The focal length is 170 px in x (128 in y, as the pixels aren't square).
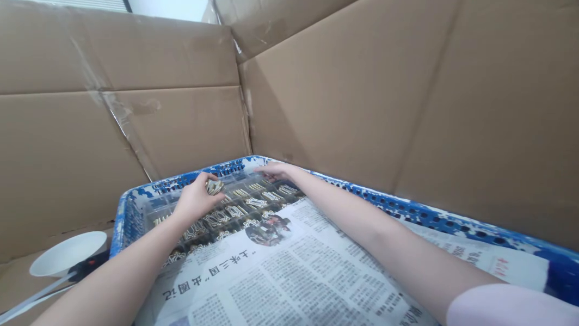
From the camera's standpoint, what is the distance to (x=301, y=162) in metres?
0.478

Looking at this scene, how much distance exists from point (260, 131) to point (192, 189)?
13.93 inches

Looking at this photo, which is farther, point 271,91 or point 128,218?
point 271,91

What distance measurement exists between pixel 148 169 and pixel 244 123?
34.8cm

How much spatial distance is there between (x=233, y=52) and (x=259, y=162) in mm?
424

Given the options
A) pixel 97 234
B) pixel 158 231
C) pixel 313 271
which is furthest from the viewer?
pixel 97 234

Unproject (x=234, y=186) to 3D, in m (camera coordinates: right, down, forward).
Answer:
(-0.175, 0.100, 0.524)

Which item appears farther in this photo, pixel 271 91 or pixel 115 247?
pixel 271 91

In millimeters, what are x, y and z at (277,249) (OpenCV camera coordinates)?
(-18, 170, 254)

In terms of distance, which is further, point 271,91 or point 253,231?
point 271,91

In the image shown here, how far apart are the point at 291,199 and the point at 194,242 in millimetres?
234

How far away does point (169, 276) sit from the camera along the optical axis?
0.187 metres

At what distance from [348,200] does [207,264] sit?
24.2 cm

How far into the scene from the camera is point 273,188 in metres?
0.463

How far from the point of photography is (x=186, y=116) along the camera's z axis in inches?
16.98

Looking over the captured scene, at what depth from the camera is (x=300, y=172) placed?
367mm

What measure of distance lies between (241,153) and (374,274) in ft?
1.640

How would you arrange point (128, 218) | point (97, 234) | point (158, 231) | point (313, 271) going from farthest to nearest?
1. point (97, 234)
2. point (128, 218)
3. point (313, 271)
4. point (158, 231)

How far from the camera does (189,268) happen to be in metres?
0.208

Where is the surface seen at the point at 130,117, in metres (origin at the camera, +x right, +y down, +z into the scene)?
(-0.382, -0.150, 0.345)

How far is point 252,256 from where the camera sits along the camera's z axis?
23.9 cm

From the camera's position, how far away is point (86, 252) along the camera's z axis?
0.255 metres

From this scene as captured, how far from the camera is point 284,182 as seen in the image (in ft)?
1.567
